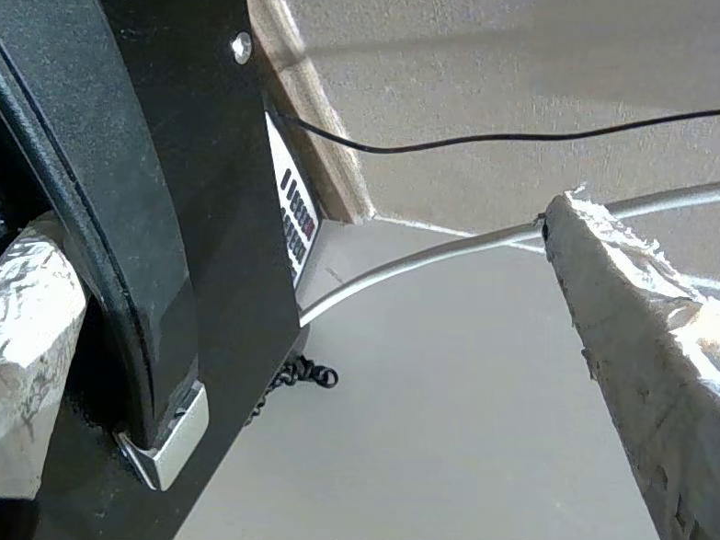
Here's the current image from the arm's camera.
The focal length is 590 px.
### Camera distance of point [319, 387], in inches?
20.8 inches

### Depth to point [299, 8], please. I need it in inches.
13.2 inches

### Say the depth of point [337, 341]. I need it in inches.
21.4 inches

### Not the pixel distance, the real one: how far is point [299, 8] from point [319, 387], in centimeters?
32.0 centimeters

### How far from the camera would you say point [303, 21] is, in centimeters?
34.5 centimeters

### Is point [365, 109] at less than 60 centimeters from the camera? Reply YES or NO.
YES

